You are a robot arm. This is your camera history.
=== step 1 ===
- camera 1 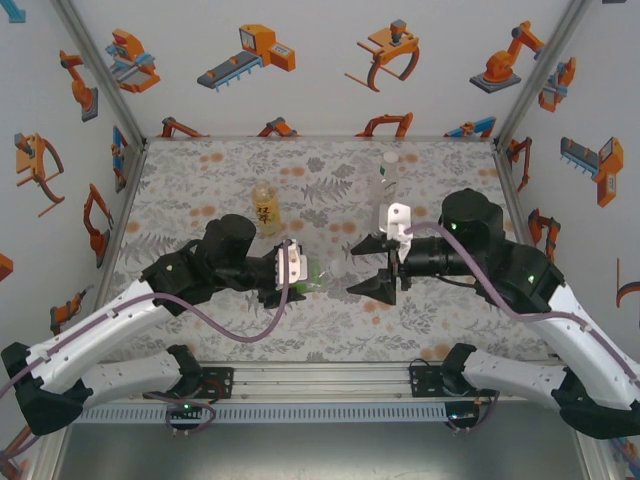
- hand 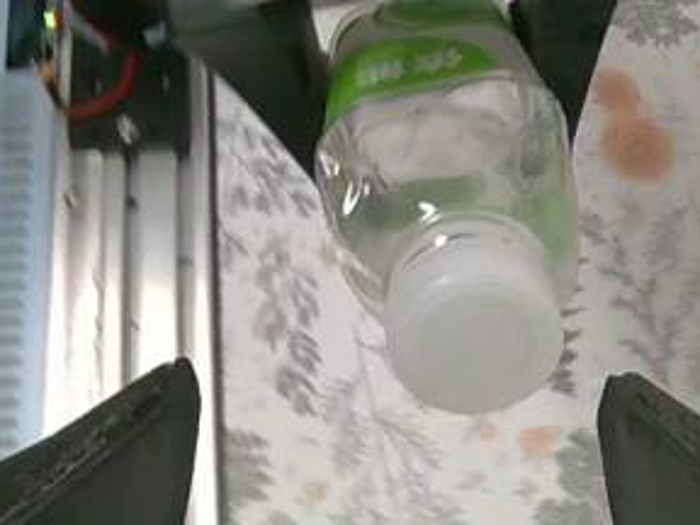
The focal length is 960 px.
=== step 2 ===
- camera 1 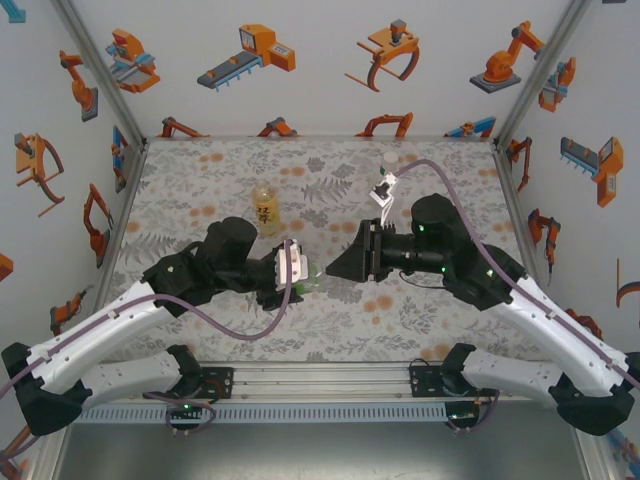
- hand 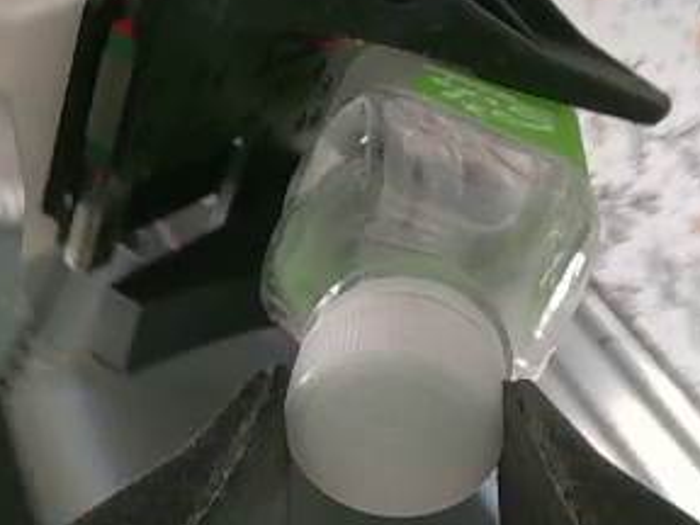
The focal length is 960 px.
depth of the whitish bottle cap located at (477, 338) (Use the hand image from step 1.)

About 17.2 cm

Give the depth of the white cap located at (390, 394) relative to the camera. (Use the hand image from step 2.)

About 13.2 cm

